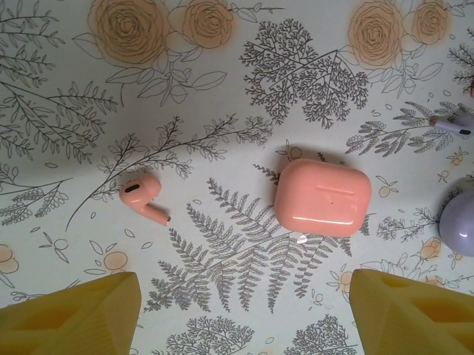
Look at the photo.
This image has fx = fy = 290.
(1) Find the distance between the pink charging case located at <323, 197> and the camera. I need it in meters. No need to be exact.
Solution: 0.17 m
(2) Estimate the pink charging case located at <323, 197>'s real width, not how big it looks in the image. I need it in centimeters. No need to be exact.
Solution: 6 cm
